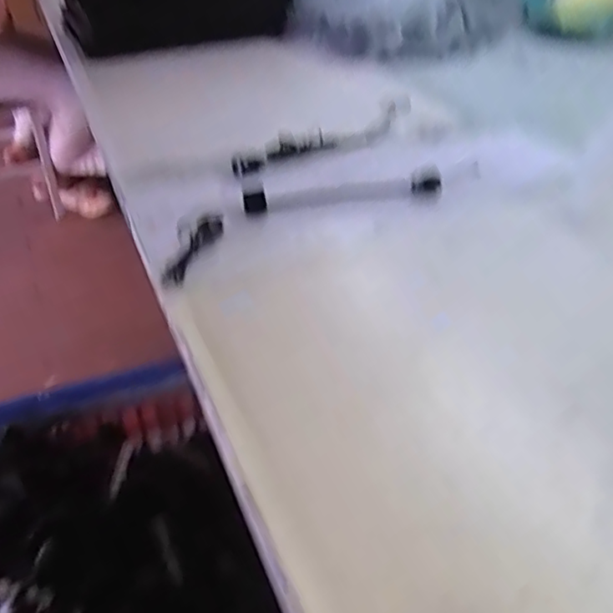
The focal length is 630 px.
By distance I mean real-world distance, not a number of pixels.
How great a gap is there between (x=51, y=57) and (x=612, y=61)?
143.0 centimetres

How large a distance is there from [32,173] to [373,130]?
58.85 inches

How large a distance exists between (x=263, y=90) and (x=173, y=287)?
73.6cm

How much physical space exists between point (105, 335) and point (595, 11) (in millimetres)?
1643

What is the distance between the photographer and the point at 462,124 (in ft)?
3.149

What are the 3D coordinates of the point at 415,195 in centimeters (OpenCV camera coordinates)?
(13.1, -13.3, 75.5)

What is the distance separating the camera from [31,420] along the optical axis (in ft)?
3.026

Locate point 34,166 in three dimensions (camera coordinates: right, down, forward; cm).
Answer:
(-89.0, -45.8, 206.3)

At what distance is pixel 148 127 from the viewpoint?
1185 millimetres

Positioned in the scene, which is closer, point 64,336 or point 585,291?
point 585,291

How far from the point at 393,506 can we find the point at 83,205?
1885 mm

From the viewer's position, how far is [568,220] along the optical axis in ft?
2.320

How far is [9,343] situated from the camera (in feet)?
6.332

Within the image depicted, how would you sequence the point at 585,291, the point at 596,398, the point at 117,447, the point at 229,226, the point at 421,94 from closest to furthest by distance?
the point at 596,398 → the point at 585,291 → the point at 229,226 → the point at 117,447 → the point at 421,94

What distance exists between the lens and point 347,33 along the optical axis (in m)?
1.184

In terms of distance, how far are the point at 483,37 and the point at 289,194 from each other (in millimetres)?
760

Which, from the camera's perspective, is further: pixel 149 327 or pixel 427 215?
pixel 149 327

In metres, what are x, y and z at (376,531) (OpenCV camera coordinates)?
(0.046, 0.150, 0.419)

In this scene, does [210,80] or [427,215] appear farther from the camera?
[210,80]

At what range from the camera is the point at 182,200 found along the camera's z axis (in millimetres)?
773

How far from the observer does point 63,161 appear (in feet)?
6.464

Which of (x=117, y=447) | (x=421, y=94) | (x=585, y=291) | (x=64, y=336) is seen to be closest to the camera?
(x=585, y=291)

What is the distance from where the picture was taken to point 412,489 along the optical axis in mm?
443
